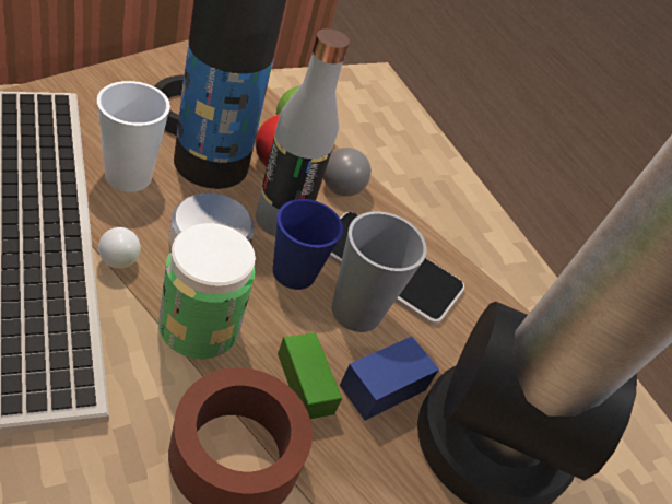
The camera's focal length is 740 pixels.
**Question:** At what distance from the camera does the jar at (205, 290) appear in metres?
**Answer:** 0.603 meters

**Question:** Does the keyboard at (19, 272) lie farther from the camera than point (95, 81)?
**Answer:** no

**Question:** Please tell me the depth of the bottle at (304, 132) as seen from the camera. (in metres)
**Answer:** 0.706 meters

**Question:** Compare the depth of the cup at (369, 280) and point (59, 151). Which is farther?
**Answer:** point (59, 151)

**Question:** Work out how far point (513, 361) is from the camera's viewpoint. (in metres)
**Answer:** 0.579 meters

